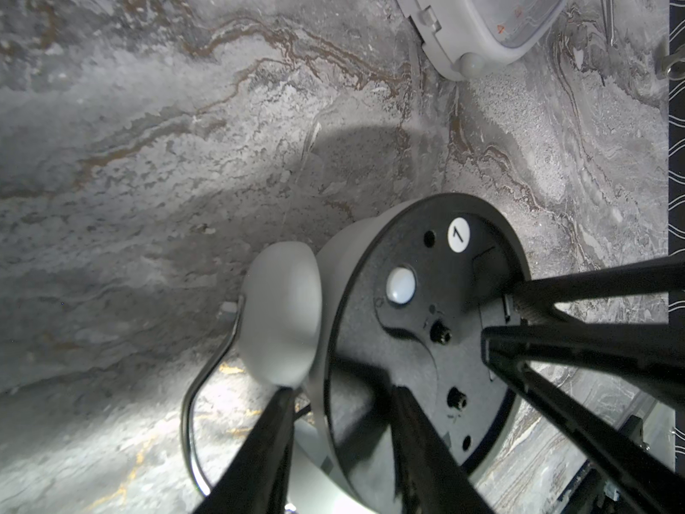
The spot at pixel 215,438 appears at a camera distance of 12 cm.
The range offset of the spot at pixel 351,97 beyond the spot at pixel 355,456 is 5 cm.
The spot at pixel 439,85 is more remote from the camera than the spot at pixel 544,401 by 5 cm.
